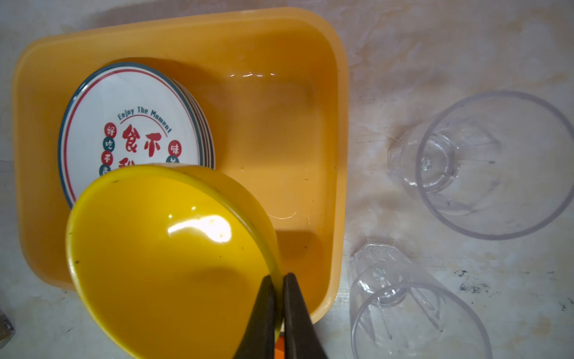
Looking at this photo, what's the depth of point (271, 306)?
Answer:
around 7.3cm
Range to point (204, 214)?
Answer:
around 13.1cm
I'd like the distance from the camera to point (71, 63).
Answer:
around 22.5cm
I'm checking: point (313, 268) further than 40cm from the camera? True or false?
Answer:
false
